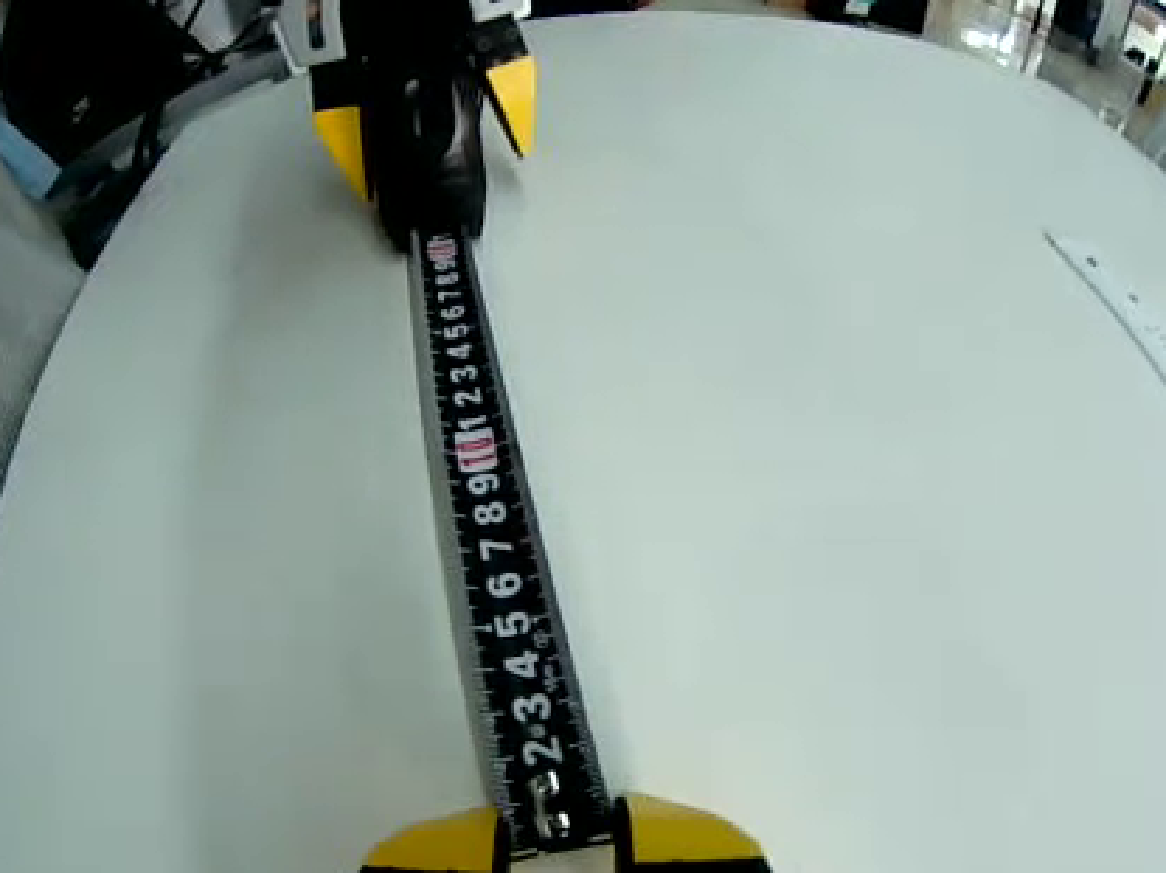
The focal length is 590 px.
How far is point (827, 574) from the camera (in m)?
0.152
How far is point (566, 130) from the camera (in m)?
0.278
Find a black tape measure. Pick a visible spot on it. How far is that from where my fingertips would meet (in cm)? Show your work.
Where the fingertips would meet: pixel (588, 796), depth ≈ 12.5 cm
Black tape measure: pixel (532, 728), depth ≈ 11.8 cm
Forward = object depth - fingertip depth = 11.8 - 12.5 = -0.7 cm
Right of the fingertips ≈ -1.2 cm
Down from the fingertips ≈ -2.0 cm
Total distance = √(forward² + right² + down²) = √((-0.7)² + (-1.2)² + (-2.0)²) = 2.4 cm
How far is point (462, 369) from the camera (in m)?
0.176
